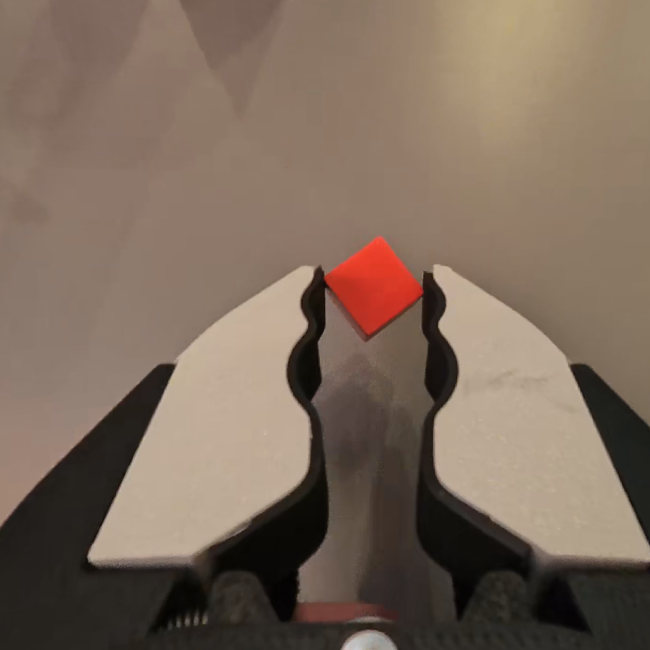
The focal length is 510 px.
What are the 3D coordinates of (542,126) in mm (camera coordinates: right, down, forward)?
(87, -79, 191)

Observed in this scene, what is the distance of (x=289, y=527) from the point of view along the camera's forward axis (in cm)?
7.1

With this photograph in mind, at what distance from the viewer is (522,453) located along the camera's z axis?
0.07m

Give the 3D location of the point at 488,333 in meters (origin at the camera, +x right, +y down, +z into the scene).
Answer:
(0.033, 0.001, 0.098)

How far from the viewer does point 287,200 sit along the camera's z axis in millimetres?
198

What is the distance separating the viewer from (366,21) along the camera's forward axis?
214mm

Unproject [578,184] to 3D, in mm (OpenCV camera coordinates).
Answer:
(98, -54, 183)

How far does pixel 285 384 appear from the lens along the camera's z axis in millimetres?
89

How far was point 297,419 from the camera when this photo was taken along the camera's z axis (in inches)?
3.24

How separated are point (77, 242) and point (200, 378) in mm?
140

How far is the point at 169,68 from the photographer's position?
0.724 feet

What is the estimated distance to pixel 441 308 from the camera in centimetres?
10.8

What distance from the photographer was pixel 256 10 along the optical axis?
0.731 ft
